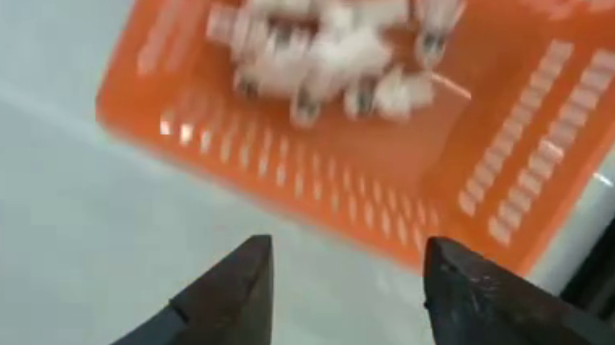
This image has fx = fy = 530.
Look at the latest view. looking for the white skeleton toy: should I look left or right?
right
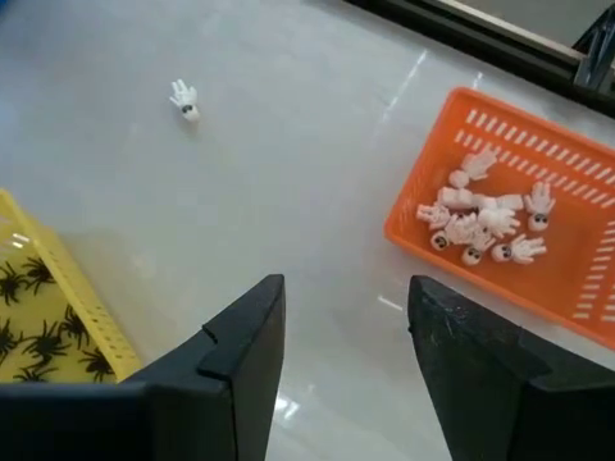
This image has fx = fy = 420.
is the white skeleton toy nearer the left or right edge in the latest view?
left
